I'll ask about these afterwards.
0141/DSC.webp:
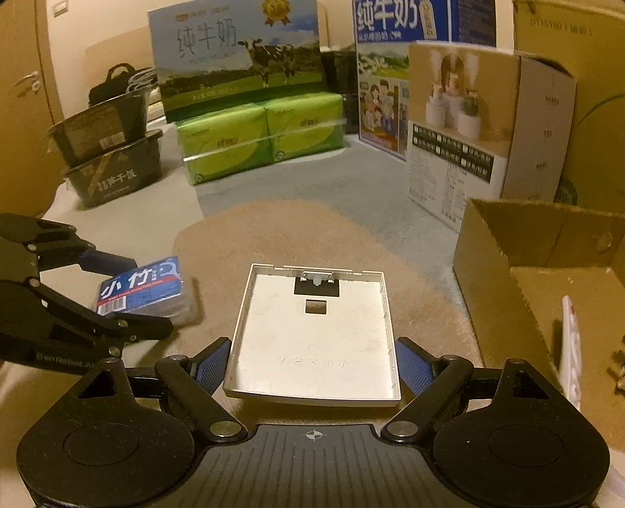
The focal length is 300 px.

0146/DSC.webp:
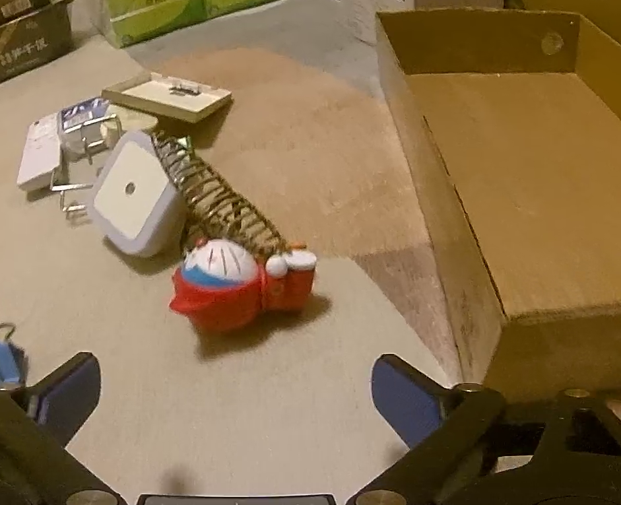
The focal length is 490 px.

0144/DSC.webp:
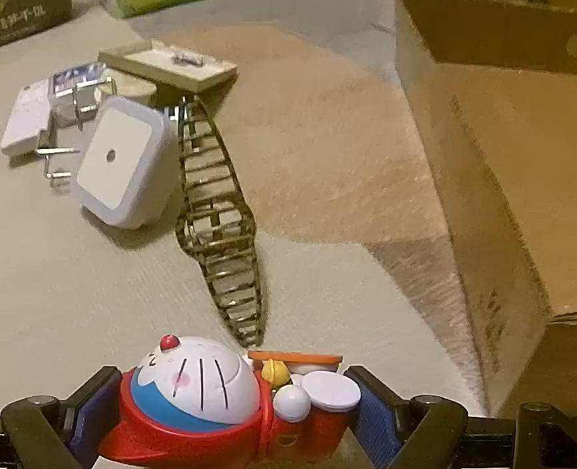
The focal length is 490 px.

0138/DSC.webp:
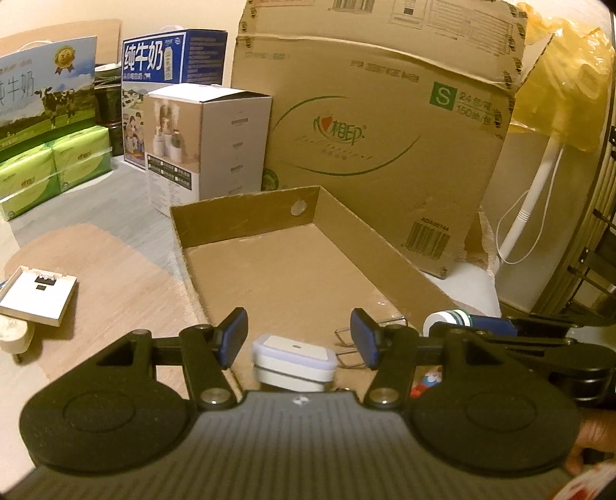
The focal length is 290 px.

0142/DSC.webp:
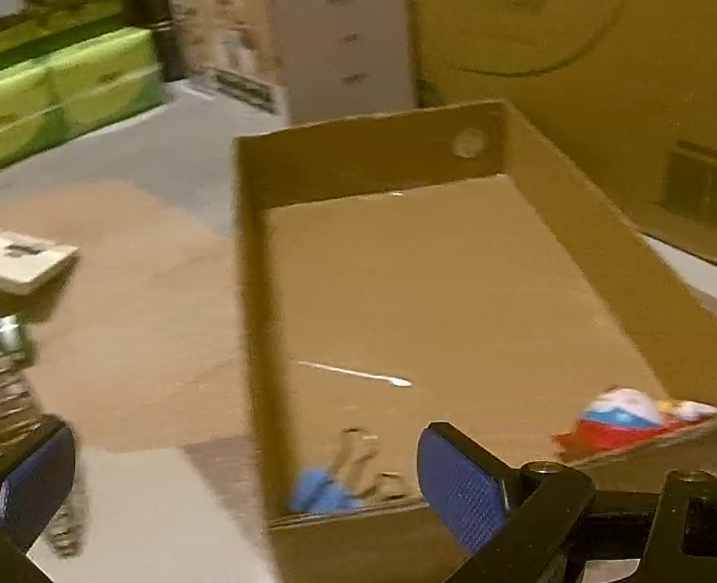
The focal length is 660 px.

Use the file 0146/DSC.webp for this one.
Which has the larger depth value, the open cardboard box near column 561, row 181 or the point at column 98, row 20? the point at column 98, row 20
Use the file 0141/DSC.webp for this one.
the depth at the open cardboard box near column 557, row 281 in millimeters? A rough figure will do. 204 millimeters
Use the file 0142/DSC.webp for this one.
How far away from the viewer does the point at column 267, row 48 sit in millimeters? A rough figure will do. 475 millimeters
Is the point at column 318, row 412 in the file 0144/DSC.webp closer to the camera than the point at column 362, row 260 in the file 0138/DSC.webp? yes
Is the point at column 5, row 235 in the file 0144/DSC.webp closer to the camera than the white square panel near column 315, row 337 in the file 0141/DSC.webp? no
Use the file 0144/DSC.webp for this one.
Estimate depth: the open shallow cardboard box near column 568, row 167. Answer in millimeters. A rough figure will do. 297 millimeters
